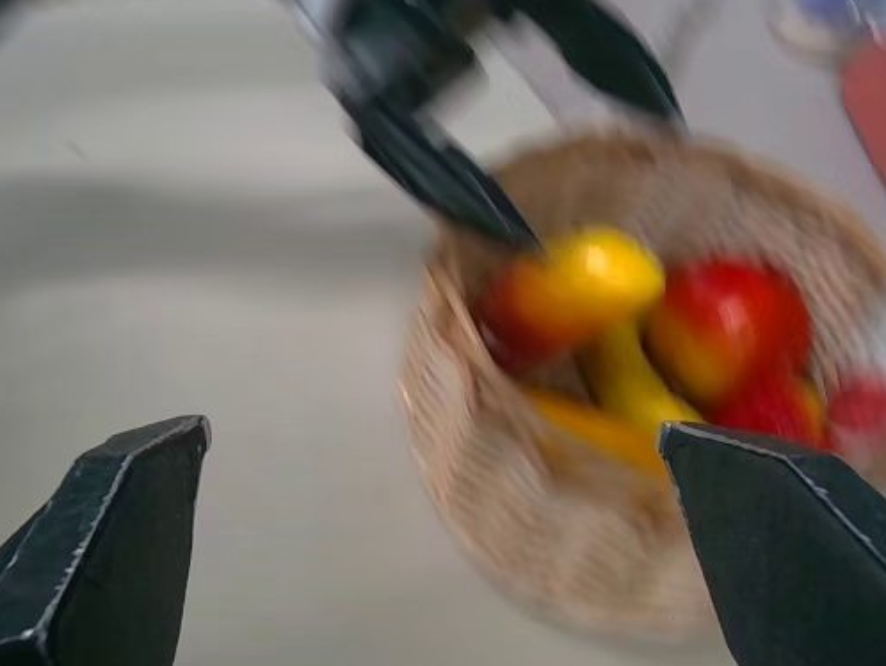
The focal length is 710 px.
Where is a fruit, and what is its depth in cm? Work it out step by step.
Pixel: (728, 323)
Edge pixels: (699, 264), (749, 382)
Size in the image = sqrt((749 - 699)^2 + (382 - 264)^2) = 128 px
Real size: about 5.7 cm
Depth = focal length * real size / size in the image = 710 * 5.7 / 128 = 31.6 cm
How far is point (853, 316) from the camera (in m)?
0.291
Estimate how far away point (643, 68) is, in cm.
26.8
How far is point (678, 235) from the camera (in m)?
0.350
